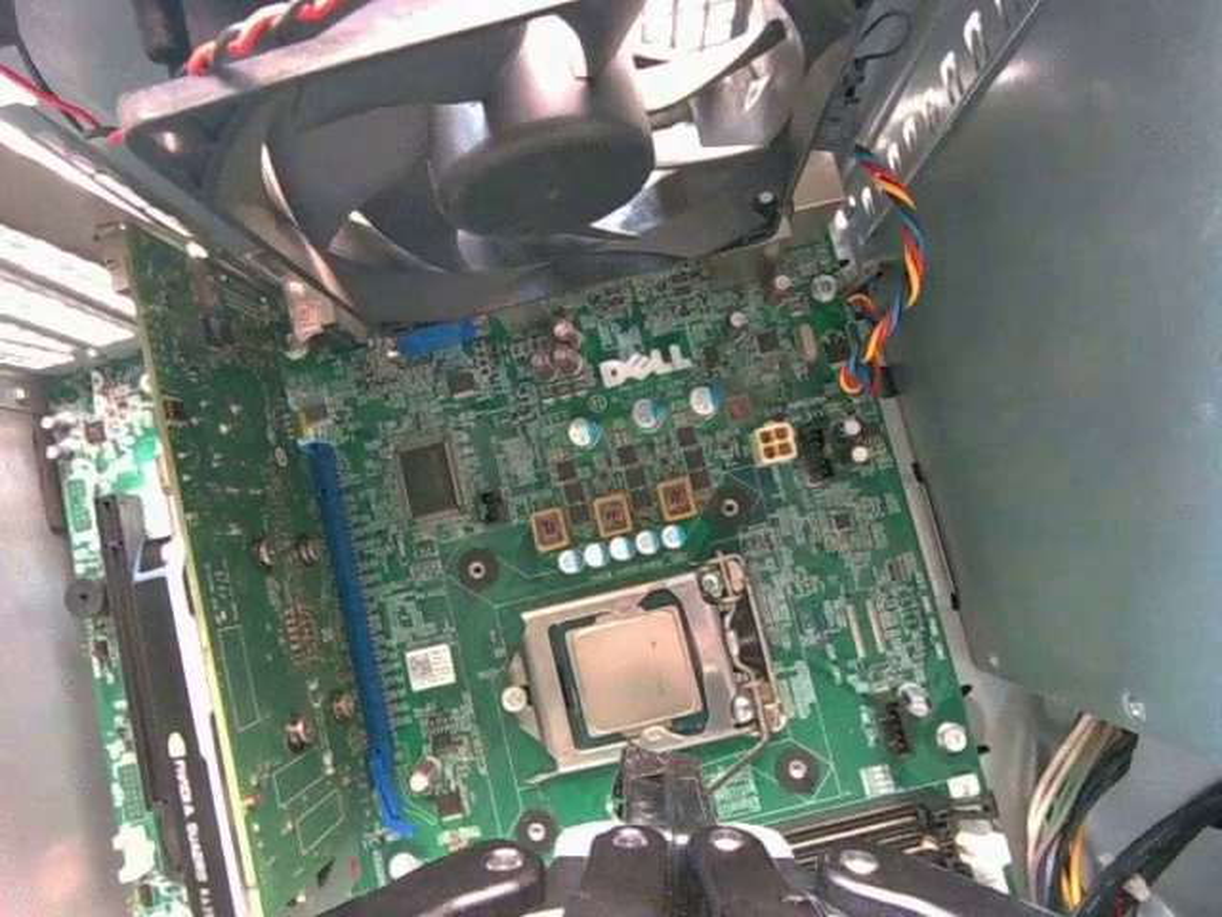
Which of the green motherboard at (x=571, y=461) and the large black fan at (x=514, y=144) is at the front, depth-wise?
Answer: large black fan
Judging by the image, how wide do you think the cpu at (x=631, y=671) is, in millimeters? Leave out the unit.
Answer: 32
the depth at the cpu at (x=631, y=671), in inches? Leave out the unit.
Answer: 8.2
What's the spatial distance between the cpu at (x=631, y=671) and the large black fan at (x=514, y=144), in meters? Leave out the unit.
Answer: 0.144
